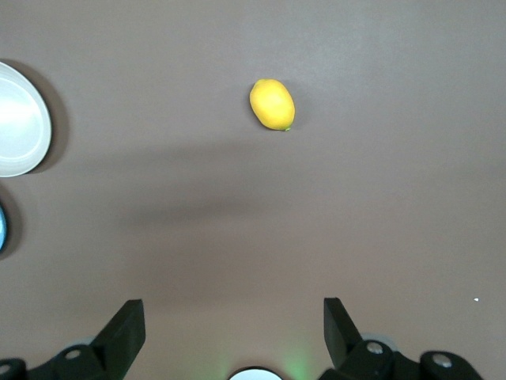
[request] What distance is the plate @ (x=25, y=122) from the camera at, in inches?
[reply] 20.9in
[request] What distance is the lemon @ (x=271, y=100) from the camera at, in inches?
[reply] 18.7in
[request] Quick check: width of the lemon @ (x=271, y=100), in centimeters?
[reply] 6.8cm
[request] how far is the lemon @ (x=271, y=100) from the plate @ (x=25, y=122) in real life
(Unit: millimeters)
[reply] 432mm
